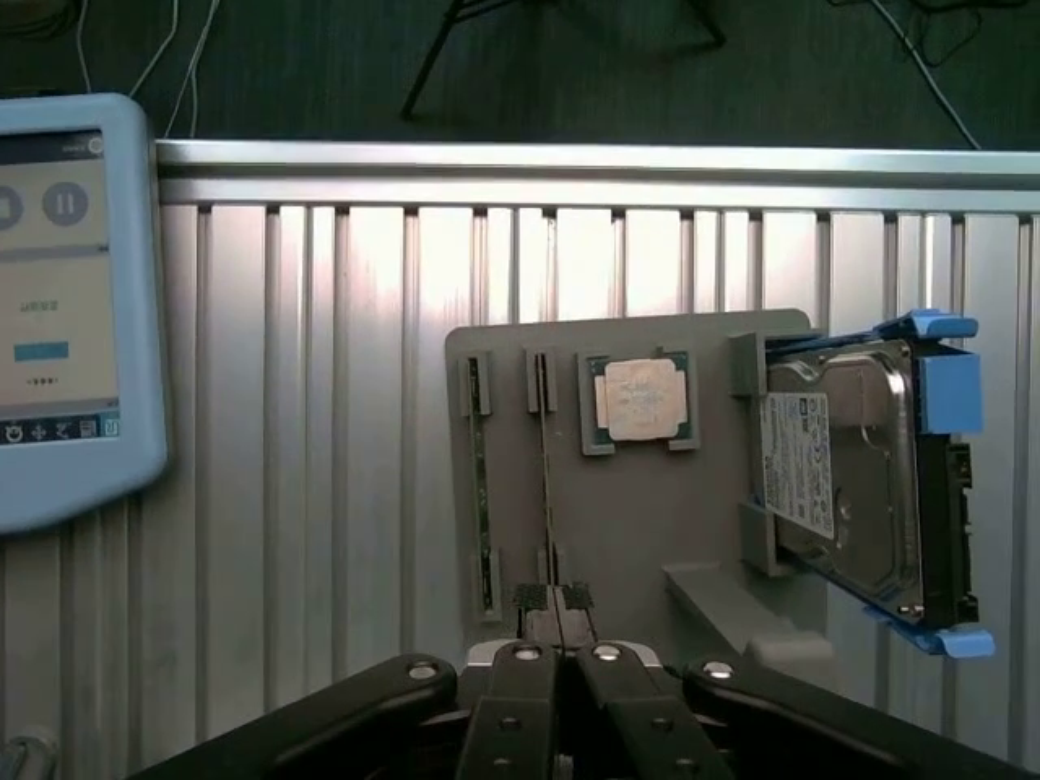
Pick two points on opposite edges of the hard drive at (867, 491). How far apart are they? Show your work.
Actual size ≈ 10.1 cm
Endpoints: (860, 342), (874, 605)
Size in pixels = √((874 - 860)² + (605 - 342)²) = 263 px
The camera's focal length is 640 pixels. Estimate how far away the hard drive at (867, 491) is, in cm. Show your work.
Depth = focal length × actual size / size in pixels = 640 × 10.1 / 263 = 24.6 cm
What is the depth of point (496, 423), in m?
0.361
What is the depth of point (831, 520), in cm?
26.7
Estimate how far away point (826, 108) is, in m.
1.206
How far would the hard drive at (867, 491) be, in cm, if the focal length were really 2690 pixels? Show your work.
Depth = focal length × actual size / size in pixels = 2690 × 10.1 / 263 = 103.3 cm
